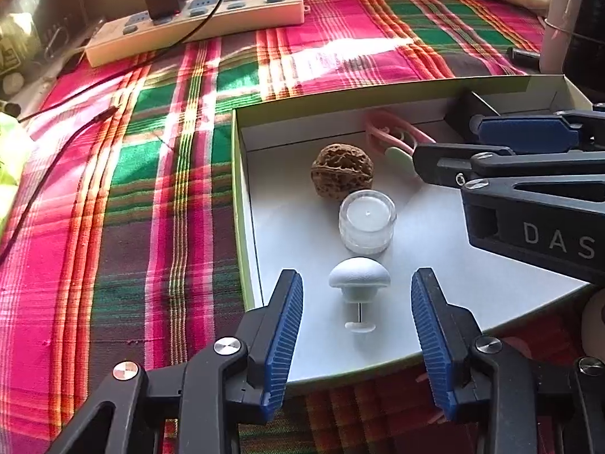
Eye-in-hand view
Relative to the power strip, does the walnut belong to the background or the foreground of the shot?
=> The foreground
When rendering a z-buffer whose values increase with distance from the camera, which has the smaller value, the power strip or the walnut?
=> The walnut
